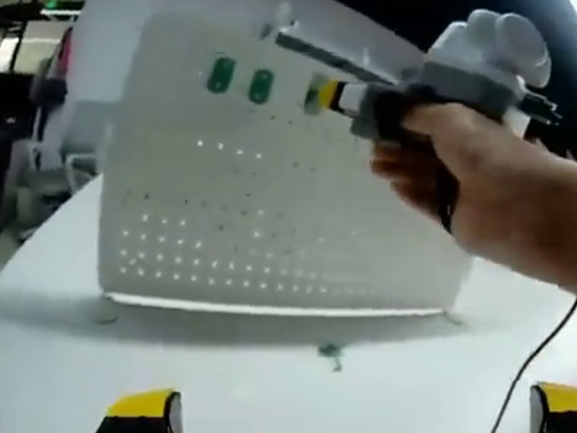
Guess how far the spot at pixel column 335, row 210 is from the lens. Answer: About 17.8 inches.
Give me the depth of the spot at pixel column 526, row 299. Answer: About 35.4 inches.
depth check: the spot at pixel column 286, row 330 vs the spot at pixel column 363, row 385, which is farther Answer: The spot at pixel column 286, row 330.
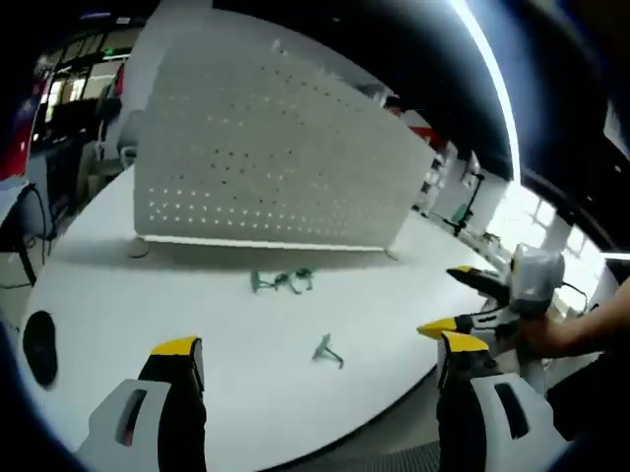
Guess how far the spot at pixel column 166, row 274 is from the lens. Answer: About 10.3 inches.
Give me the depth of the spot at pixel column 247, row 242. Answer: About 16.8 inches.
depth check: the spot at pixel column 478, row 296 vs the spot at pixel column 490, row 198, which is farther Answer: The spot at pixel column 490, row 198.
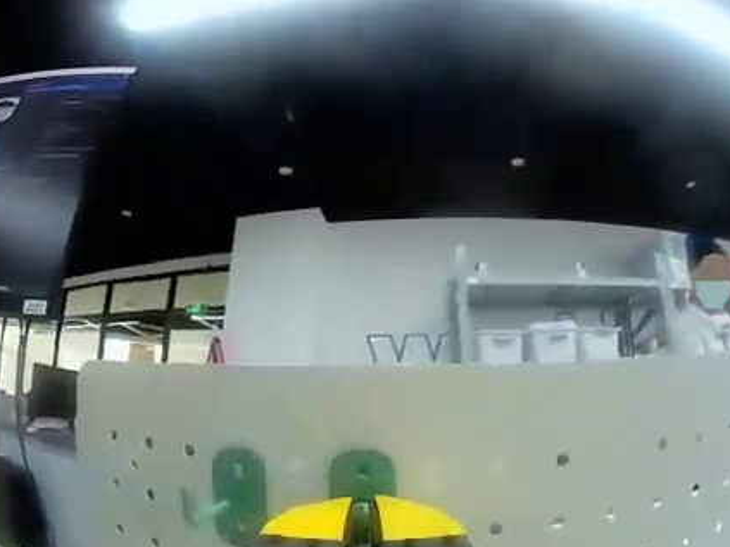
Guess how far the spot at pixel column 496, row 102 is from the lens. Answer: About 78.7 inches.
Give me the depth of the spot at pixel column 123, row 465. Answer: About 5.1 inches.
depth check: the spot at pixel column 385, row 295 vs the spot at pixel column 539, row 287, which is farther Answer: The spot at pixel column 385, row 295.
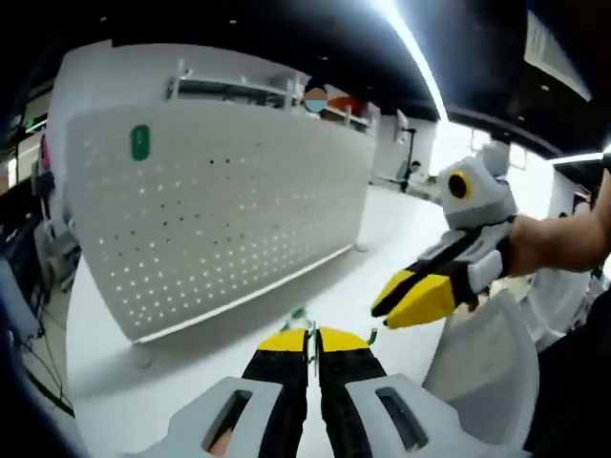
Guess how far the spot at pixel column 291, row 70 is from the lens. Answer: About 103.4 inches.
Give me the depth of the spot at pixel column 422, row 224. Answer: About 40.5 inches.
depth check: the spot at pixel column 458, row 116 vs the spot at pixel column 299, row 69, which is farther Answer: The spot at pixel column 458, row 116.
